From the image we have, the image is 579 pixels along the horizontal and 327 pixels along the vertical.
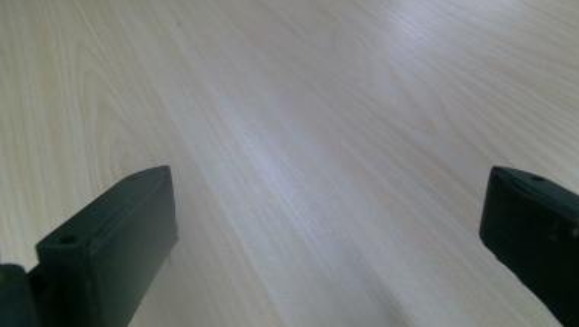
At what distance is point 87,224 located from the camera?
6.3 centimetres

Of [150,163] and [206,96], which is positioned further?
[206,96]

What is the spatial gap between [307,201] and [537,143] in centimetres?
14.1

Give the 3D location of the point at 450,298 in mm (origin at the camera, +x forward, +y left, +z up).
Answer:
(146, -71, -60)

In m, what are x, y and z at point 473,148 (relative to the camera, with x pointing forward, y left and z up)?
(0.190, -0.108, 0.009)

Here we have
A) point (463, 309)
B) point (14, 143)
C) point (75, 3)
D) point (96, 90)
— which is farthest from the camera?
point (75, 3)

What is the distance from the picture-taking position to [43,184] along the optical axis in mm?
194

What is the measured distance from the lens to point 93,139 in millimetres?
211

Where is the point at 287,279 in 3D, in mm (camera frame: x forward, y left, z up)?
(155, 1, -54)

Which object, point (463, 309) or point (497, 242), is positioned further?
point (463, 309)

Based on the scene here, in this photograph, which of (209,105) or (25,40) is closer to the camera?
(209,105)

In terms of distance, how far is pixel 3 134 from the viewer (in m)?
0.218

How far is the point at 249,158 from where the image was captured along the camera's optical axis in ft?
0.641

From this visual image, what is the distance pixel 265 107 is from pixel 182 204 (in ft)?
0.269

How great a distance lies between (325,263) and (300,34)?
18.3 cm

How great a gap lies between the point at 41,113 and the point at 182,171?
11.8 cm

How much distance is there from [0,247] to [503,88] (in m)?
0.308

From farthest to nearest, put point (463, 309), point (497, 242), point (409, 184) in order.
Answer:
1. point (409, 184)
2. point (463, 309)
3. point (497, 242)

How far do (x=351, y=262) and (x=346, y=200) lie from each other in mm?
33

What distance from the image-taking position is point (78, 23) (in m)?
0.287

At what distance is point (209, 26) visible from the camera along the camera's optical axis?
0.899ft

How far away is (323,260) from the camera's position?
159 mm

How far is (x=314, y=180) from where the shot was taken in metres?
0.185
